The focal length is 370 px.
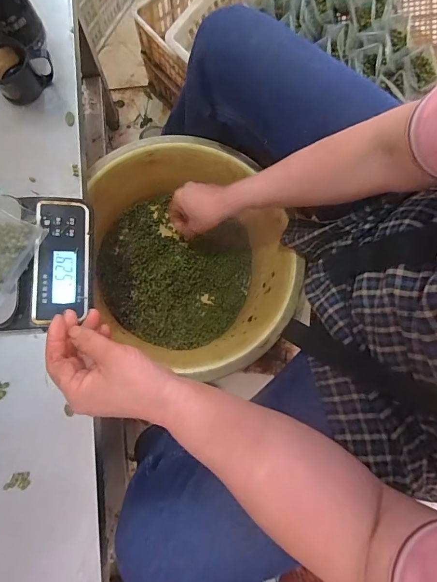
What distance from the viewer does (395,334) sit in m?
0.39

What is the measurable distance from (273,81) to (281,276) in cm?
29.6

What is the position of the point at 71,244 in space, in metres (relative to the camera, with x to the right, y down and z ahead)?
(-0.175, -0.056, 0.422)

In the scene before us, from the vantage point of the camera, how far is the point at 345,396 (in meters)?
0.43

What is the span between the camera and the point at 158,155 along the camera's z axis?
1.897 feet

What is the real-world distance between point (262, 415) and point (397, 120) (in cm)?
31.3

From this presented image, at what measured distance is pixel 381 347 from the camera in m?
0.40

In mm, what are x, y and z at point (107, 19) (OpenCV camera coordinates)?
(-319, -785, 955)

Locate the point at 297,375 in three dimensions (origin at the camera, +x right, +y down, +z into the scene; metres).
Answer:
(0.097, 0.101, 0.490)

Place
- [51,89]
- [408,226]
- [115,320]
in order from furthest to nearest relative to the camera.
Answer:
[115,320] → [51,89] → [408,226]

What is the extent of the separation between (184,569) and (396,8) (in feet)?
3.17

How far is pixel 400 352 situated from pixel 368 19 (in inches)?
24.78

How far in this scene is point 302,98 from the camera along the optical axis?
447 millimetres

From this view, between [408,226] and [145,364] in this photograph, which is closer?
[145,364]

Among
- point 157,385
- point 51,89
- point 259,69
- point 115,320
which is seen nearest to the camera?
point 157,385

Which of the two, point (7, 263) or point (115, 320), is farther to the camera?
point (115, 320)

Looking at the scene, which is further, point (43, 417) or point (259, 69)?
point (43, 417)

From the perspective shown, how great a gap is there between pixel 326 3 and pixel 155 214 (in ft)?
1.69

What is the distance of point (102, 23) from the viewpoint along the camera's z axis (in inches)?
37.16

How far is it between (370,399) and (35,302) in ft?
1.23

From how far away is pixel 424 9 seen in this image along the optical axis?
2.360 feet

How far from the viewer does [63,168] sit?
452mm

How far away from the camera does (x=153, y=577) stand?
1.138 feet
